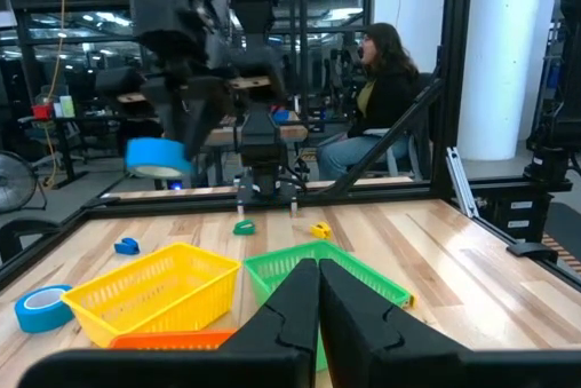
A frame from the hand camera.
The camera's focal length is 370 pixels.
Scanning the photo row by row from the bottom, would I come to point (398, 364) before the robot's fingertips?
yes

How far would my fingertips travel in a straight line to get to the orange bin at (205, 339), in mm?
218

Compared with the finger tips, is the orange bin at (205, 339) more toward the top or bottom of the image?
bottom

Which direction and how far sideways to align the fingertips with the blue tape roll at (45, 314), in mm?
left by 271

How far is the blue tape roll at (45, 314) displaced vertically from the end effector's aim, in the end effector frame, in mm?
down by 187

